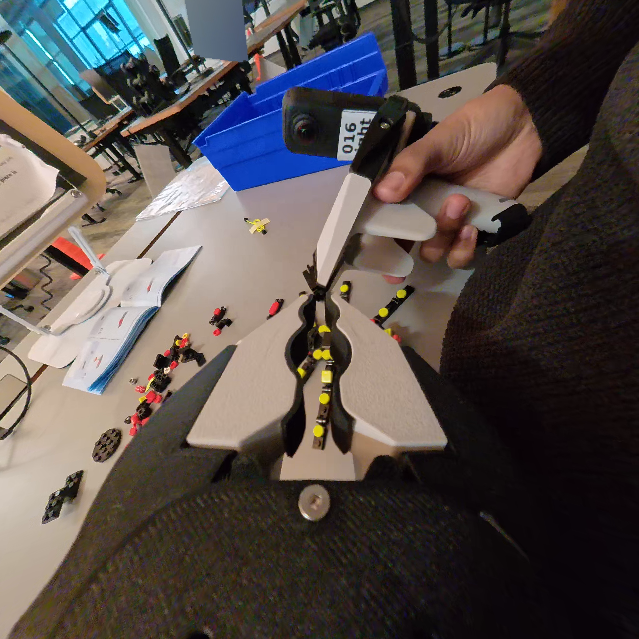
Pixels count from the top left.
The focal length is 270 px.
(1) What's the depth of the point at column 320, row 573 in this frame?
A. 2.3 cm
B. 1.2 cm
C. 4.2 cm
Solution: C
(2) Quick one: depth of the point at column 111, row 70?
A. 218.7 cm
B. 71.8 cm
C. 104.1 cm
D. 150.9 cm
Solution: A
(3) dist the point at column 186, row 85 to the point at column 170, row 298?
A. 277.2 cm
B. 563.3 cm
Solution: A
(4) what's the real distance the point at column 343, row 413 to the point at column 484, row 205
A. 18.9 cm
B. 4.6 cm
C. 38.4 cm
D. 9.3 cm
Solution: A
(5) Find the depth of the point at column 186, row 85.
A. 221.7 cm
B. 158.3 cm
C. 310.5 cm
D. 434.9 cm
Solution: A
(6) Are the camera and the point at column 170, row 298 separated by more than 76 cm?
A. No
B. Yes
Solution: A
